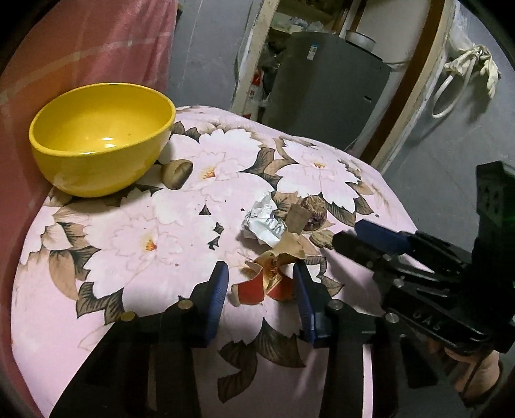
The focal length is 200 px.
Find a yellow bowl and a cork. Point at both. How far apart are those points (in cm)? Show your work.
Yellow bowl: at (100, 138), depth: about 15.3 cm
Cork: at (295, 219), depth: about 16.0 cm
Difference in the image plane: about 22.3 cm
Depth difference = 16.0 - 15.3 = 0.7 cm
Total distance = sqrt(difference in the image plane^2 + depth difference^2) = sqrt(22.3^2 + 0.7^2) = 22.3 cm
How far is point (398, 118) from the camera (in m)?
0.65
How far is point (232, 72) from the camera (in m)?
0.45
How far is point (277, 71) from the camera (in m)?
1.12
